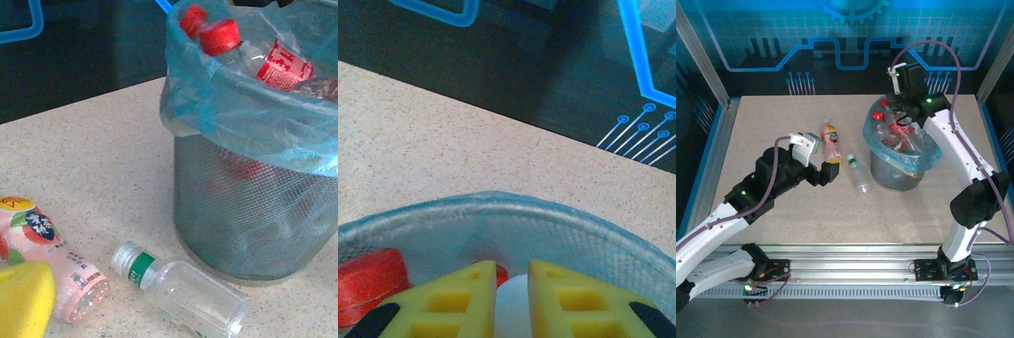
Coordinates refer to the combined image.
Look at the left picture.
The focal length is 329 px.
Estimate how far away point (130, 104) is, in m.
0.67
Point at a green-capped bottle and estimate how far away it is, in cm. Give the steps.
Location: (180, 292)
Opposite edges: (113, 253), (241, 327)
Size in the image = √((241 - 113)² + (327 - 253)²) = 148 px
True size ≈ 16.4 cm
Distance from the camera = focal length · true size / size in the image = 329 · 16.4 / 148 = 36.5 cm
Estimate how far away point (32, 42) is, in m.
0.54
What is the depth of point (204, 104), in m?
0.24
